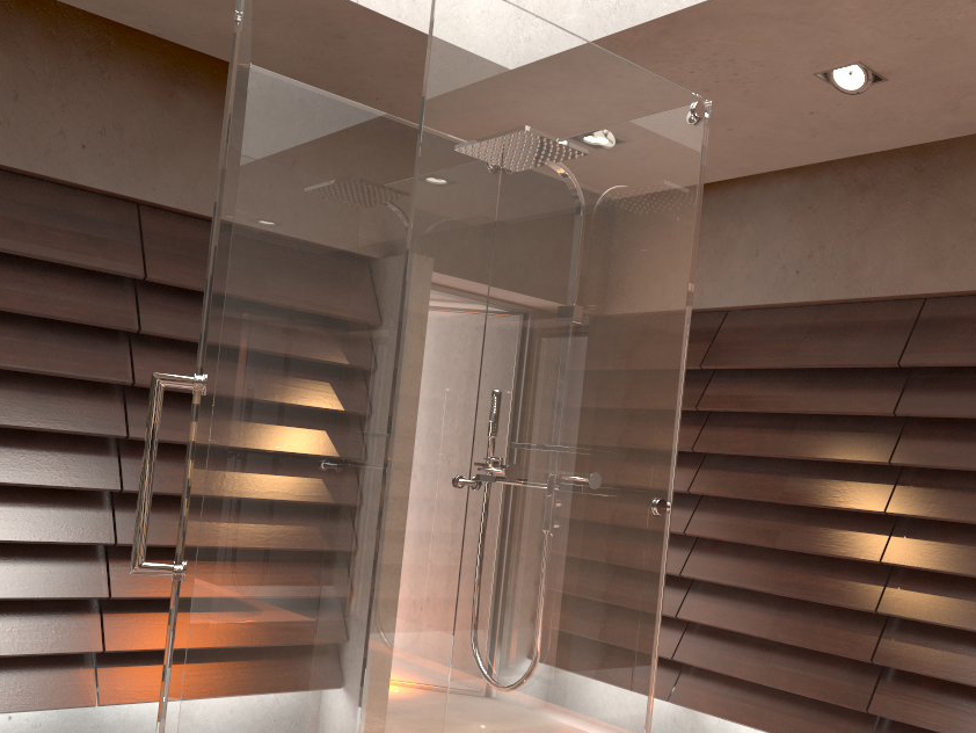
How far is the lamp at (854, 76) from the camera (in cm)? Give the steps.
Edges: (814, 73), (885, 80)
True size ~ 22.3 cm
Size in the image = sqrt((885 - 814)**2 + (80 - 73)**2) = 71 px
Focal length ~ 1030 px
Distance = focal length * true size / size in the image = 1030 * 22.3 / 71 = 323.5 cm
